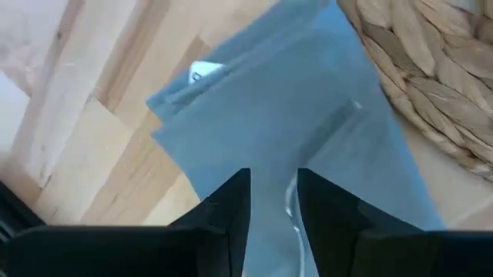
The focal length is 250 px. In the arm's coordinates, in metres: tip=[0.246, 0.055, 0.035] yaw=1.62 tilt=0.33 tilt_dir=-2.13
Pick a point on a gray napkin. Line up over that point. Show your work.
Gray napkin: pixel (286, 111)
Going straight down, the gripper lands at: (285, 159)
Error right in the picture ≈ 0.000 m
Error up in the picture ≈ 0.029 m
Picture right, in the arm's axes = (cos(yaw), sin(yaw)) = (cos(1.62), sin(1.62)) = (-0.049, 0.999)
Picture up, in the arm's axes = (-sin(yaw), cos(yaw)) = (-0.999, -0.049)
Move = error right × picture right + error up × picture up = 0.000 × (-0.049, 0.999) + 0.029 × (-0.999, -0.049) = (-0.029, -0.001) m
Goal = tip + move = (0.246, 0.055) + (-0.029, -0.001) = (0.217, 0.054) m
Distance to move = √((-0.029)² + (-0.001)²) = 0.029 m
Lined up already (within 0.02 m)? 0.029 ≥ 0.02, so no
